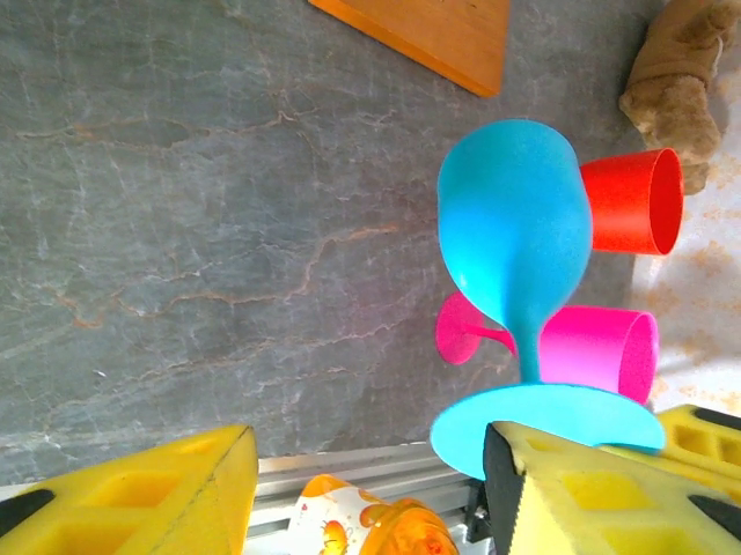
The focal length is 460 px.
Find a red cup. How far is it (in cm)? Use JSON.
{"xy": [631, 202], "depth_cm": 33.0}
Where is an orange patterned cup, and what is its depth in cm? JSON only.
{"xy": [359, 526], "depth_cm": 29.4}
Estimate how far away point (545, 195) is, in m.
0.208
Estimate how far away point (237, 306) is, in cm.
30.4
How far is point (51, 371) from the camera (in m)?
0.238
